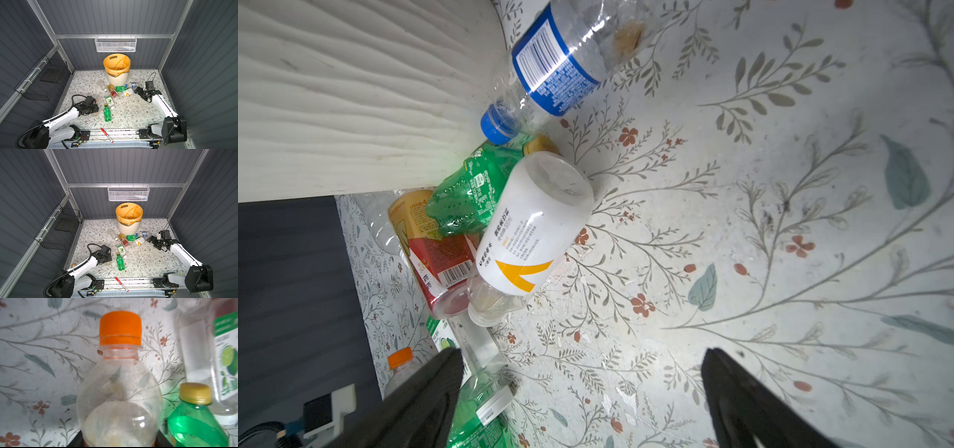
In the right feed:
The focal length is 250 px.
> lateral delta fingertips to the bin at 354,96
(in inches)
left: 5.8 in
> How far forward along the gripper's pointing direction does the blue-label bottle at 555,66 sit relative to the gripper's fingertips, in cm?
12.5 cm
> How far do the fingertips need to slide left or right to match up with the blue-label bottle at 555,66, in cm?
left: 1.6 cm
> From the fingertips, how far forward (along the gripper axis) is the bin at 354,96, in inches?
4.7 in
